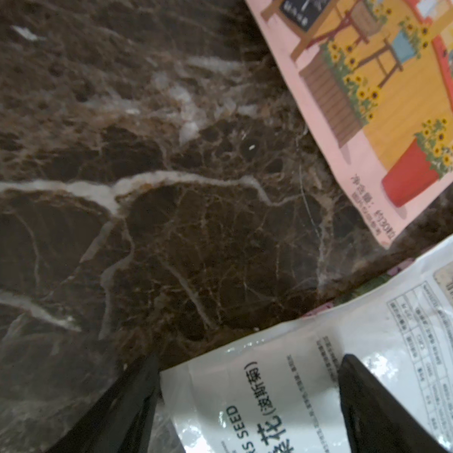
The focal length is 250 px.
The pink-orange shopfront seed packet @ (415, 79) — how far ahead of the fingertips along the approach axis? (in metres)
Still 0.056 metres.
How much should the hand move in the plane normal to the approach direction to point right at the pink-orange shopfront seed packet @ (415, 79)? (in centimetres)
You'd move 7.0 centimetres right and 9.1 centimetres up.
